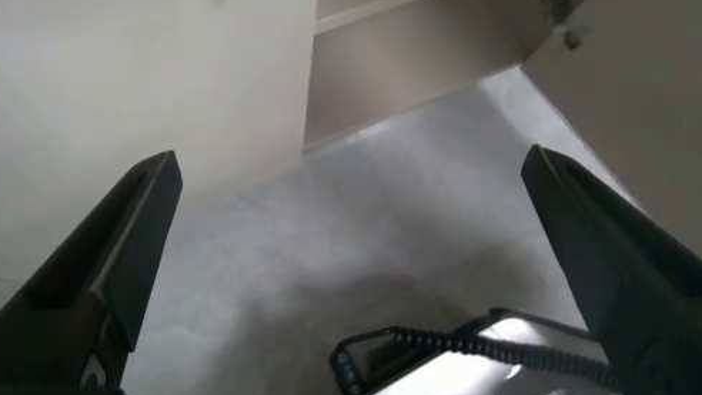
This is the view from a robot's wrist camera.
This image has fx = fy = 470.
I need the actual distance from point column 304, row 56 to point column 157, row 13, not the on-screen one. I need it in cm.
~16.8 cm.
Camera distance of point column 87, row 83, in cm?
~31.6 cm.
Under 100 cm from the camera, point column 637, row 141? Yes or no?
Yes.
